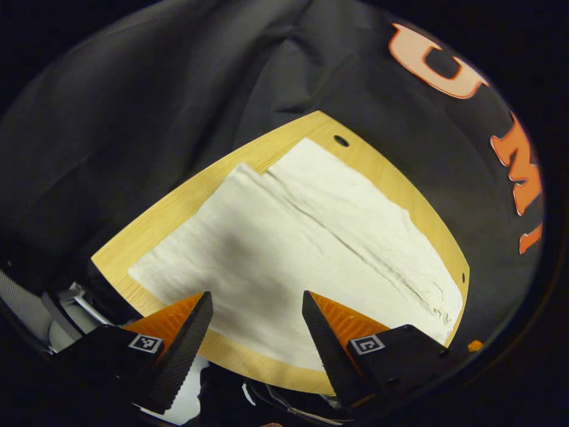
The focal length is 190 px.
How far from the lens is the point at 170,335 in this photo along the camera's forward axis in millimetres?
68

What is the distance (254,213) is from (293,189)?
102mm

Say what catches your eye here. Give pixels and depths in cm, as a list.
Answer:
- light wooden table (175, 208): 24.8 cm

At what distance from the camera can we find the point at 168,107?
1.275ft

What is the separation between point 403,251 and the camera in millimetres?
398

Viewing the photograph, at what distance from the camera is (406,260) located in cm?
38.7

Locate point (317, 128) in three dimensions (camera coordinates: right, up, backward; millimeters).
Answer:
(112, 301, -540)

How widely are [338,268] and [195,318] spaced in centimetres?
25.5

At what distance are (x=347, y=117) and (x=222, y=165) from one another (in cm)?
54.0

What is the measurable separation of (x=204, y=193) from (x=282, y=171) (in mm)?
162

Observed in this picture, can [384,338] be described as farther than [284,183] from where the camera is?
No

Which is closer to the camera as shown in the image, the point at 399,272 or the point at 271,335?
the point at 271,335

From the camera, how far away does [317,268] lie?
284 millimetres

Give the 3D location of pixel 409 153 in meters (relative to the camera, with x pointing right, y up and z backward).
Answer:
(0.477, 0.252, -0.562)

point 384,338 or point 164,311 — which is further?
point 164,311

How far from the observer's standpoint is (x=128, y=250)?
188 mm

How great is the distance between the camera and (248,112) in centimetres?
54.7

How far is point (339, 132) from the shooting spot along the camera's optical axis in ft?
1.931
